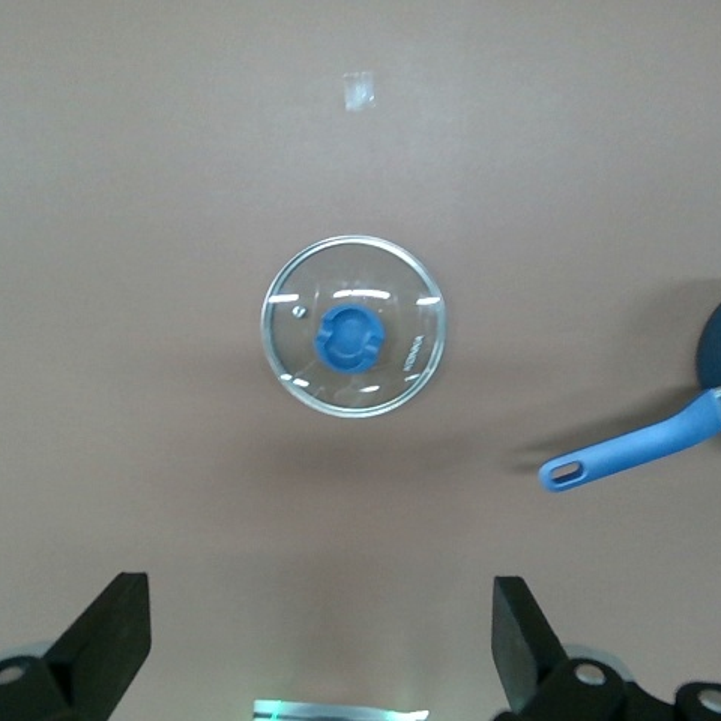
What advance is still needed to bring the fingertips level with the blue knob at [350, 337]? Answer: 34.5 cm
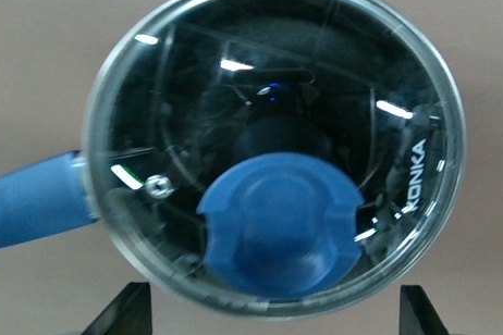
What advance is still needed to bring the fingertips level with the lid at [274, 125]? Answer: 2.7 cm
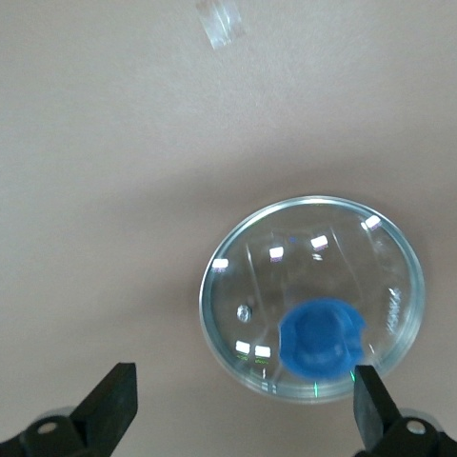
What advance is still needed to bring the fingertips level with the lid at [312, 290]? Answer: 12.2 cm
